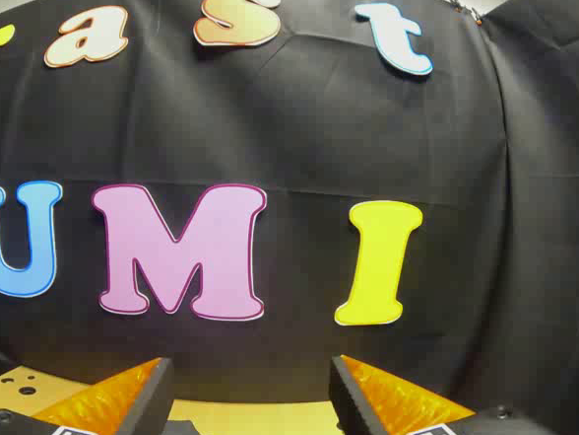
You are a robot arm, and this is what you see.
Question: Check if point [59, 245] is closer to camera than point [323, 378].
Answer: Yes

Question: Which is nearest the camera out of point [432, 198] and point [68, 230]?
Answer: Point [68, 230]

Question: What is the Euclidean distance between point [432, 198] and point [383, 268]?
Answer: Approximately 210 millimeters

Question: What is the depth value of point [319, 312]?
Answer: Approximately 641 millimeters

Question: How far from the camera would you say point [383, 268] is?
Answer: Approximately 643 millimeters

